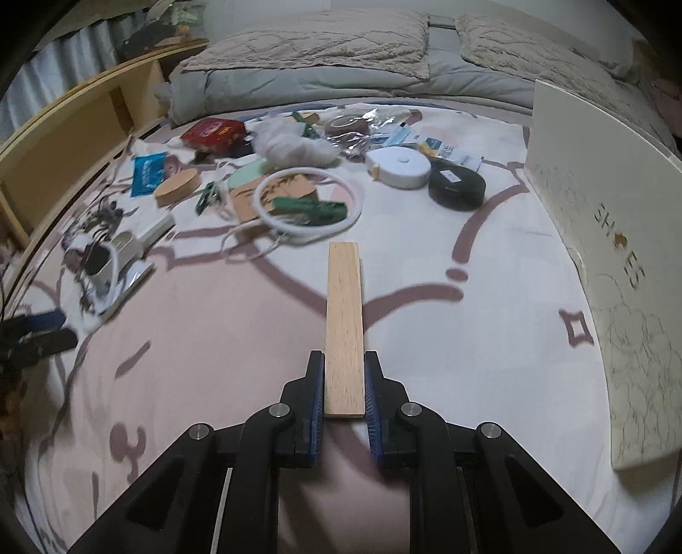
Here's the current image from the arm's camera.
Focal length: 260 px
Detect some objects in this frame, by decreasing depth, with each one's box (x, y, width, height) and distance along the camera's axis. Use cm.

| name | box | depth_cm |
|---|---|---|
| blue packet | [131, 153, 35, 44] | 27.4 |
| red packet | [180, 118, 66, 39] | 27.3 |
| round wooden disc | [153, 169, 48, 37] | 24.6 |
| white tape measure | [366, 146, 65, 43] | 20.3 |
| brown cardboard piece | [230, 174, 87, 48] | 19.4 |
| white cotton ball | [253, 116, 87, 53] | 19.4 |
| black tape roll | [428, 159, 58, 52] | 18.1 |
| dark green plastic object | [272, 197, 76, 29] | 17.4 |

